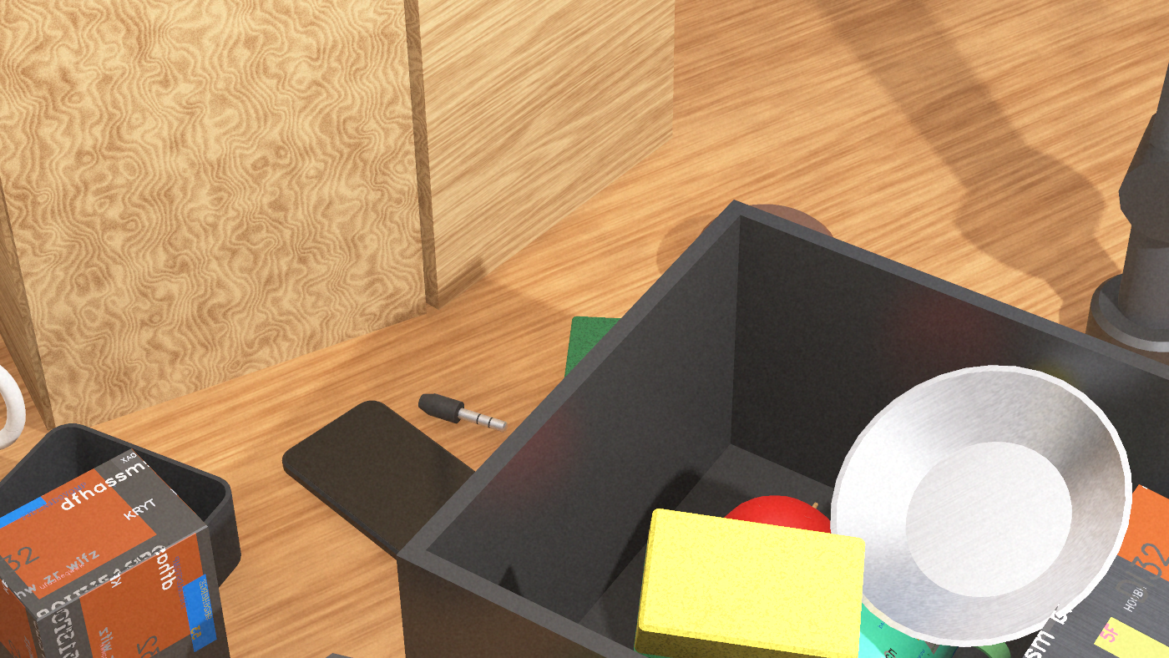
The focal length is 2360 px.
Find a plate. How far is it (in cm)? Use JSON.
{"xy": [984, 504], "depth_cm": 110.9}
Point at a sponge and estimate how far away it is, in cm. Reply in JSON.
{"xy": [747, 590], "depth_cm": 105.3}
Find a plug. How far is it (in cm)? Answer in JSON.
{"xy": [457, 412], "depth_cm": 135.4}
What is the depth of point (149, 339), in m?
1.34
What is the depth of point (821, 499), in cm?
130.8
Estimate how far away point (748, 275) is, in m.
1.25
